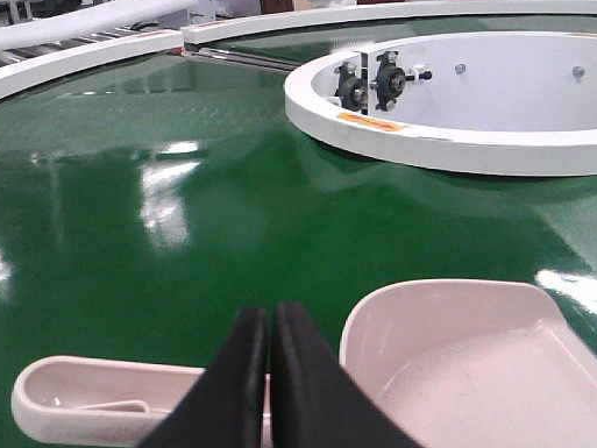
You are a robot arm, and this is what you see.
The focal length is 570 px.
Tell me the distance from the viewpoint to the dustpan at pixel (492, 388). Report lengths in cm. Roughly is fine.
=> approx. 33 cm
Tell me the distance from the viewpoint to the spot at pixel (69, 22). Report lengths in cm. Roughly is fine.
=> approx. 166 cm
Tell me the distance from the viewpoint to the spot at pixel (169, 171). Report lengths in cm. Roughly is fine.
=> approx. 64 cm
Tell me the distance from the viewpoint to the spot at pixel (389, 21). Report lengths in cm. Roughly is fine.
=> approx. 158 cm
